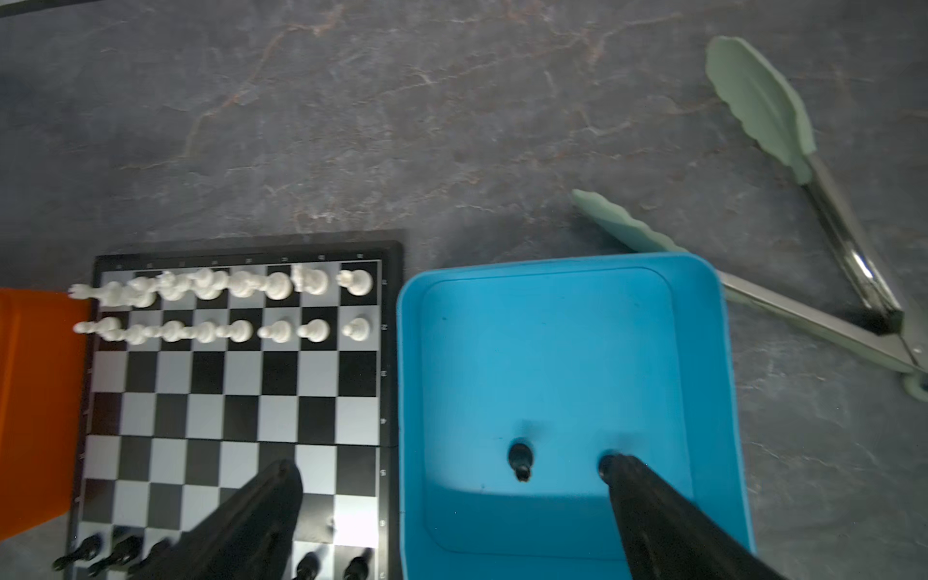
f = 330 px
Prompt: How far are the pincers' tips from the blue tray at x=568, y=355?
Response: ~16.2 centimetres

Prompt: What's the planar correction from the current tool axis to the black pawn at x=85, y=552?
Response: left 28.3 centimetres and down 19.6 centimetres

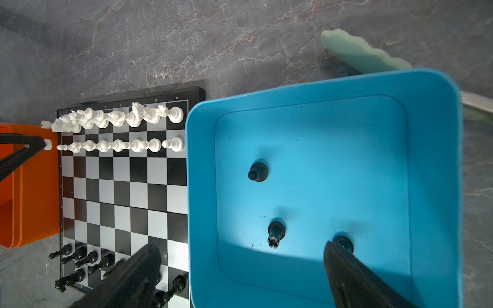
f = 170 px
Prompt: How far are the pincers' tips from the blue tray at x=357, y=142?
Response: ~13.7 centimetres

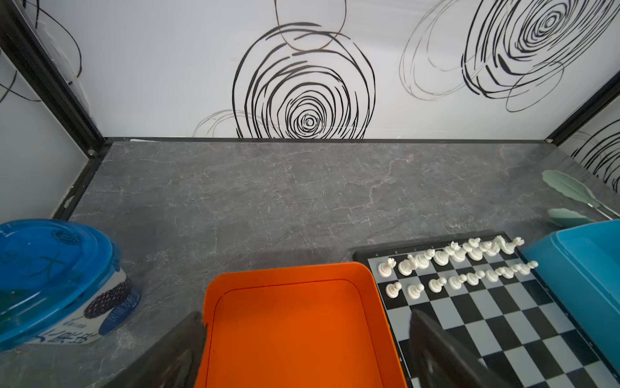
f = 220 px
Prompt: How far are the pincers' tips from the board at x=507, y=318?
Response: ~33.5 centimetres

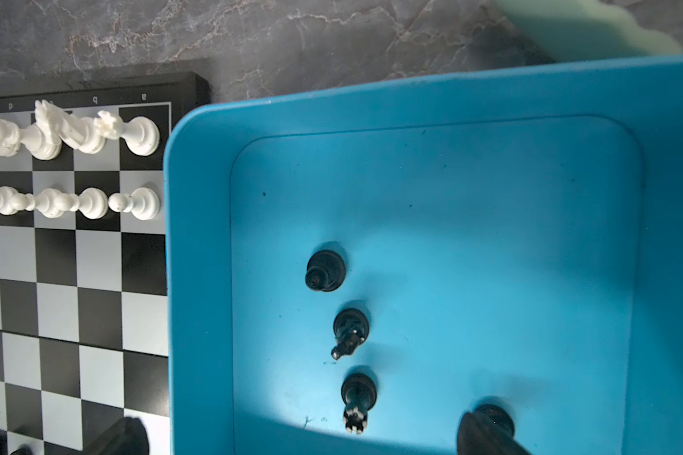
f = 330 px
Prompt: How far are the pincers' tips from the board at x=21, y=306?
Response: ~20.6 centimetres

